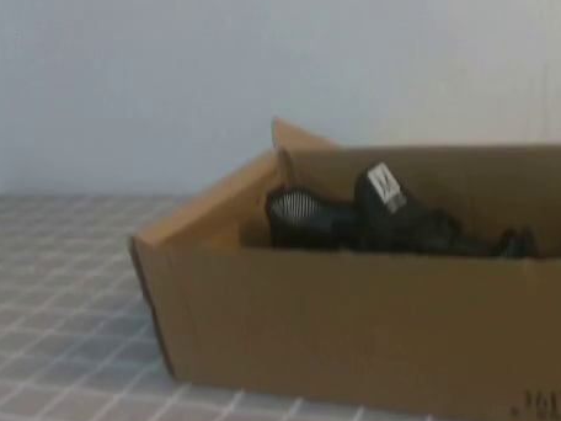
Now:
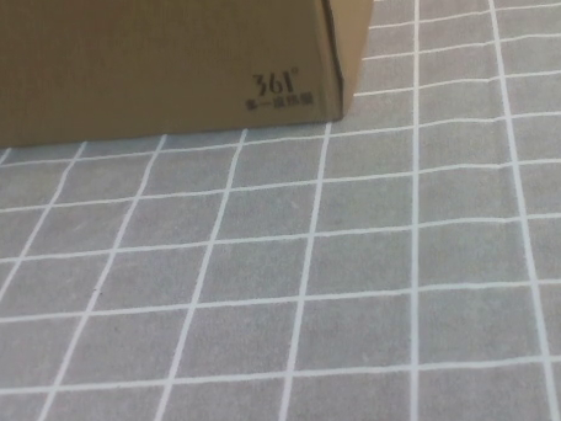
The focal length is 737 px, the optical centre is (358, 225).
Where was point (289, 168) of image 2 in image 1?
out of view
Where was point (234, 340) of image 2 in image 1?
out of view
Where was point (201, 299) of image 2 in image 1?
out of view
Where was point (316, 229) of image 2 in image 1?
out of view
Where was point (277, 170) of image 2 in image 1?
out of view
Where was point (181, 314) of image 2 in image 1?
out of view
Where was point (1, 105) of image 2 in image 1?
[307, 364]
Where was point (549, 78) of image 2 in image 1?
out of view
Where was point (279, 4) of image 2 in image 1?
[560, 338]
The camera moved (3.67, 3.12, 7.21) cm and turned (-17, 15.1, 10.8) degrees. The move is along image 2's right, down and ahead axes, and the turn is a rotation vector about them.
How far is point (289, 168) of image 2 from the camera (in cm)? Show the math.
Same point in image 1: out of view, so can't triangulate
Estimated depth ≈ 38.3 cm
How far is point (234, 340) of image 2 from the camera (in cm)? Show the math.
Same point in image 1: out of view, so can't triangulate
Estimated depth ≈ 30.1 cm
